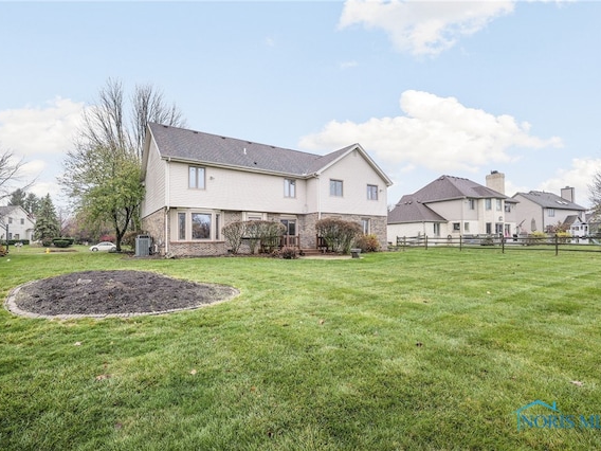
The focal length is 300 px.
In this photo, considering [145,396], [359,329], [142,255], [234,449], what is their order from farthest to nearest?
1. [142,255]
2. [359,329]
3. [145,396]
4. [234,449]

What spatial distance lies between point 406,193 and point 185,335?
1680 inches

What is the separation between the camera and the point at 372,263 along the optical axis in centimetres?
1248

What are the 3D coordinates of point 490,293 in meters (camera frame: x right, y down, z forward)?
(3.86, 1.40, 6.29)

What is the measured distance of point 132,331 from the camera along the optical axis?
12.8 feet

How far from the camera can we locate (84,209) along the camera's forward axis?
19334 millimetres

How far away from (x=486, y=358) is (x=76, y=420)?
3721mm

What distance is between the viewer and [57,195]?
21209 mm

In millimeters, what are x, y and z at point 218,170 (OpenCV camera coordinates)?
(-4709, -3103, 17073)

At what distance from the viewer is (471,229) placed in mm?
32397

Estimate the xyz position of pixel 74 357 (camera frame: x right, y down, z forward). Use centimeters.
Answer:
(-240, 140, 311)

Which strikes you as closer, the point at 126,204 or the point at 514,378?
the point at 514,378

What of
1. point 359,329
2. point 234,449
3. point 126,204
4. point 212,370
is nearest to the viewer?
point 234,449

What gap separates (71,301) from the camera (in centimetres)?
513

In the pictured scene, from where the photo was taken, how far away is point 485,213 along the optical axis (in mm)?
32924

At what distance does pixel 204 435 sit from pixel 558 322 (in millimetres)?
5006

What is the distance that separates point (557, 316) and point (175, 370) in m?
5.50

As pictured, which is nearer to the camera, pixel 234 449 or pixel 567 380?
pixel 234 449

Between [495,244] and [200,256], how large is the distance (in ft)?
78.5

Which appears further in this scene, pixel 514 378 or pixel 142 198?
pixel 142 198

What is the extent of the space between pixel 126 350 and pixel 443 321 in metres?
4.17

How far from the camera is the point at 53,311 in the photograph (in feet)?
15.3

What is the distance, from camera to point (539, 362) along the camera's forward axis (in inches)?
124
